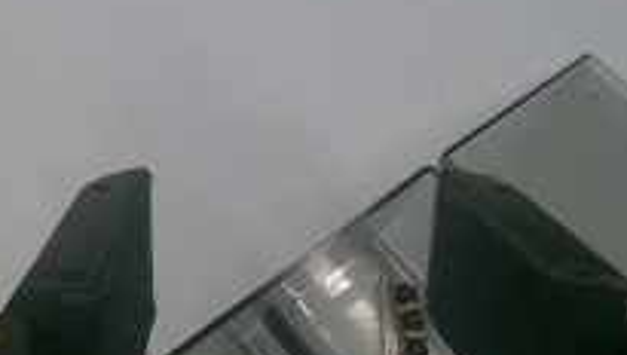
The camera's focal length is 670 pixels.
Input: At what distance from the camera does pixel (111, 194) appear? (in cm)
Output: 8.8 centimeters
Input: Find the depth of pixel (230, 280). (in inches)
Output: 8.7 inches
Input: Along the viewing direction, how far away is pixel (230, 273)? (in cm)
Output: 22.3 centimeters
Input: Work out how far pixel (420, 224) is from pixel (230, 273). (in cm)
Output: 7.1 centimeters
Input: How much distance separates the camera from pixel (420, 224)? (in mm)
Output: 246 millimeters
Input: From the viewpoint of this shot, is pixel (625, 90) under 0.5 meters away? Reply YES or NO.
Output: YES
